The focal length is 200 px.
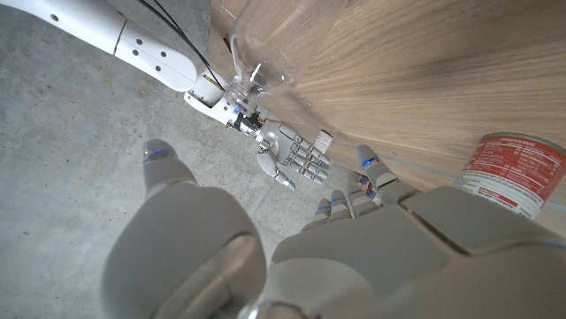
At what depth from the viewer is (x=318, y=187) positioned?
3.956 ft

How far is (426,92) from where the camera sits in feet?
0.718

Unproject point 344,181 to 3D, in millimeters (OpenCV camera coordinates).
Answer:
(393, 71, 1271)

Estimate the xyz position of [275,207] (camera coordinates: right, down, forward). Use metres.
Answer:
(-0.049, 0.204, 1.129)

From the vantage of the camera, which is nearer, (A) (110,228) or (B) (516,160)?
(B) (516,160)

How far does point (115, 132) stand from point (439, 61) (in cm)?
100.9

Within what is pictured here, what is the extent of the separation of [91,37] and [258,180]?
2.627 ft

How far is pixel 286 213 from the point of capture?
1.167m

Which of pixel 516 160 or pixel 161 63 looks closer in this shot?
pixel 516 160

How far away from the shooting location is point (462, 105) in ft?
0.669

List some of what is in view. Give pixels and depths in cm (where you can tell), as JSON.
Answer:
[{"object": "bottle", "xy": [261, 53]}, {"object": "can", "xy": [512, 173], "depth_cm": 18.4}]

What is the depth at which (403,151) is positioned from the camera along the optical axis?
1.278ft

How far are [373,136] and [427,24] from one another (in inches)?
10.87

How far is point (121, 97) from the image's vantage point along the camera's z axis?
29.88 inches

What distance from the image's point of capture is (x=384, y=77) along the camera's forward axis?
24.2 cm

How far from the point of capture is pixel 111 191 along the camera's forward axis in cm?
82.2

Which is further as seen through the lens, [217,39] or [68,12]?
[217,39]

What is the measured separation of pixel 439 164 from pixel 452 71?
0.703 ft
